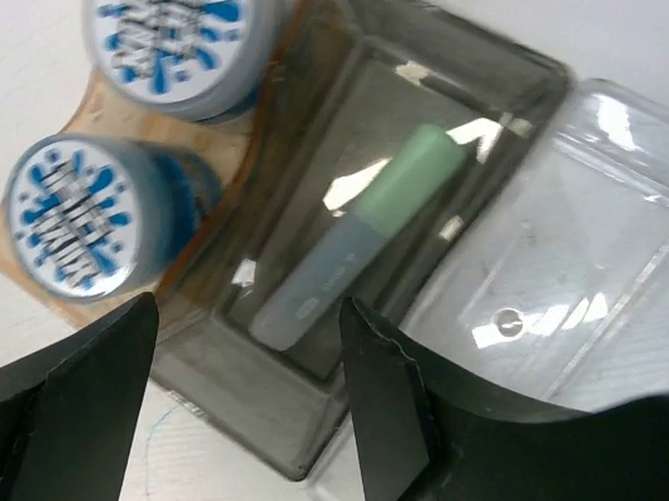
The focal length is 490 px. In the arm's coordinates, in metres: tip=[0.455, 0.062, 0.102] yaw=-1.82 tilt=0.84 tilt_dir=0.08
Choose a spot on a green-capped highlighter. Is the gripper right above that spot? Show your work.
Green-capped highlighter: pixel (431, 158)
Spot straight below the gripper: (299, 281)
Gap right in the image ≈ 0.049 m
Gap up in the image ≈ 0.050 m
Image right, in the arm's axes = (cos(yaw), sin(yaw)) = (cos(-1.82), sin(-1.82)) = (-0.247, -0.969)
Image up, in the arm's axes = (-sin(yaw), cos(yaw)) = (0.969, -0.247)
Move = gap right × image right + gap up × image up = 0.049 × (-0.247, -0.969) + 0.050 × (0.969, -0.247) = (0.036, -0.060) m
Target = tip + move = (0.455, 0.062) + (0.036, -0.060) = (0.491, 0.002) m
Distance to move = √(0.036² + (-0.060)²) = 0.070 m
Lined up (within 0.02 m)? 0.070 ≥ 0.02, so no
